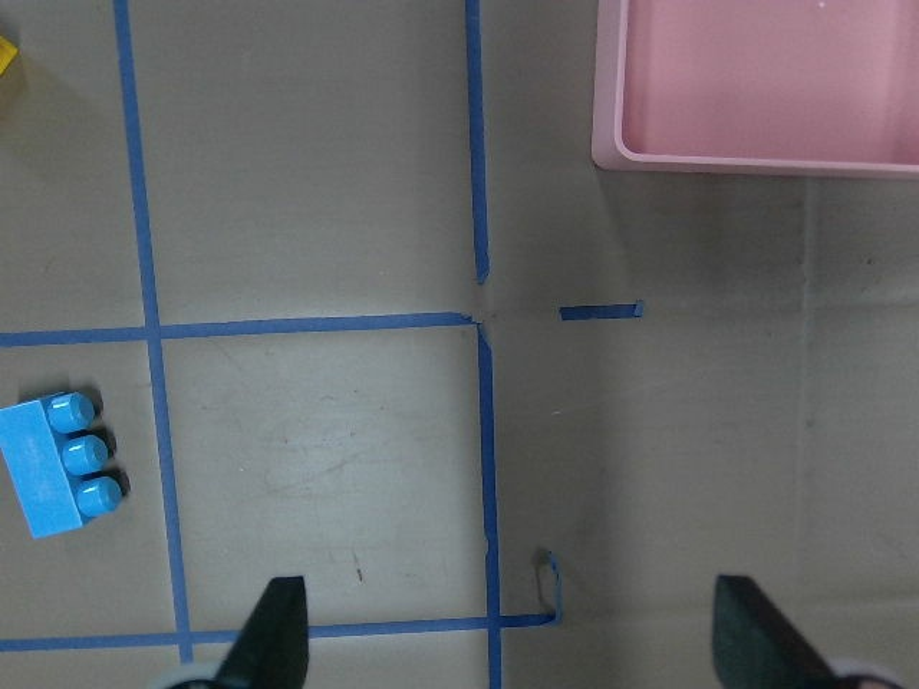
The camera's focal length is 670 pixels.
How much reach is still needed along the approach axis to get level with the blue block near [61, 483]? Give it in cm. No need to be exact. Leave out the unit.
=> 30
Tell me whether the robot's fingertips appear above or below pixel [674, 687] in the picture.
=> above
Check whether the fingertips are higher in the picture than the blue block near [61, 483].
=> no
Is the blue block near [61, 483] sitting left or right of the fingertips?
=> left
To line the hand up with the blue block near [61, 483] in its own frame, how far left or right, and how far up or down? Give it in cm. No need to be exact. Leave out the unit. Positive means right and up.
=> (-30, -7)
